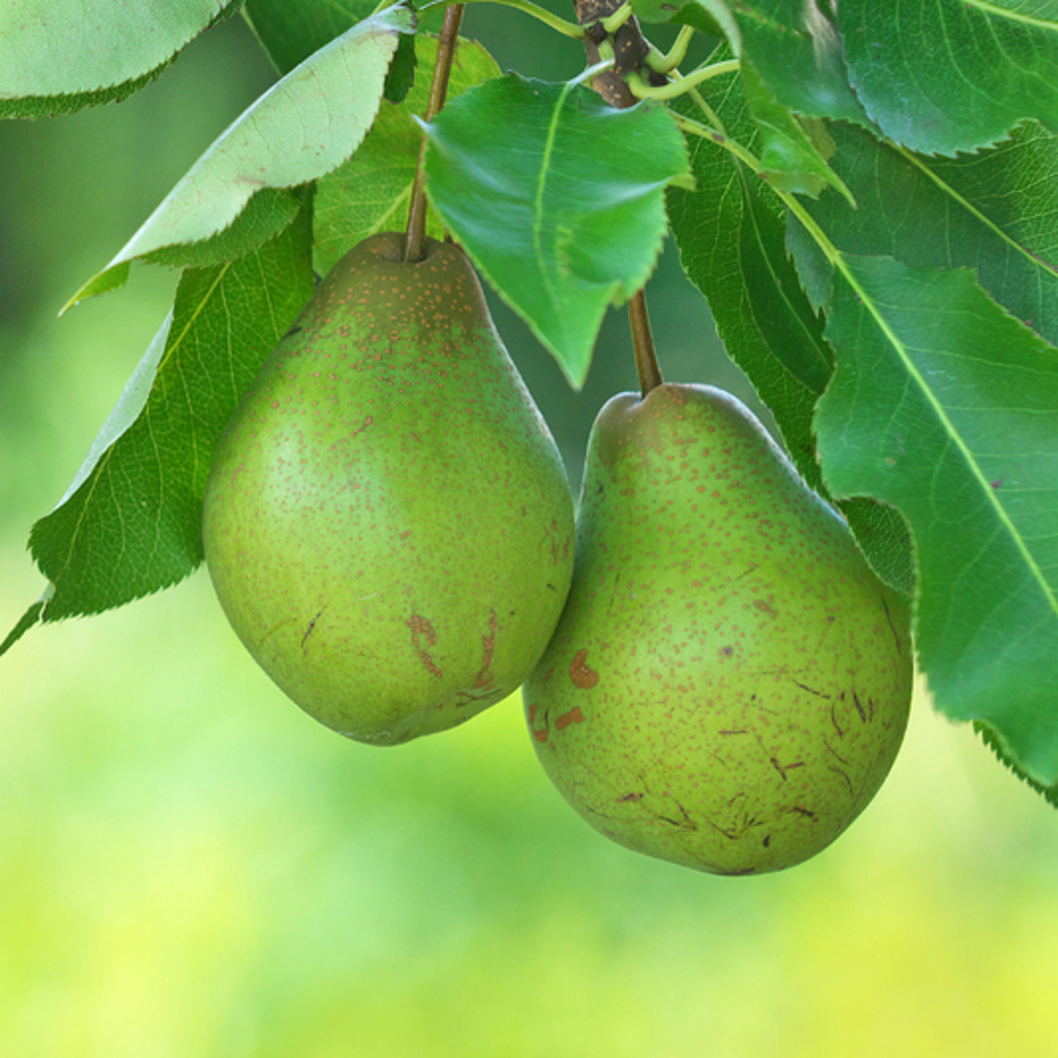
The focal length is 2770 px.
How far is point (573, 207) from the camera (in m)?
0.375
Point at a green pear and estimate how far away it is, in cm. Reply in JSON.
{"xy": [389, 504], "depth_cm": 41.7}
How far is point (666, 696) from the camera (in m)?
0.429
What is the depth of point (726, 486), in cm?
44.8
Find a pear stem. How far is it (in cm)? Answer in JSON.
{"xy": [452, 14], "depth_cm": 44.0}
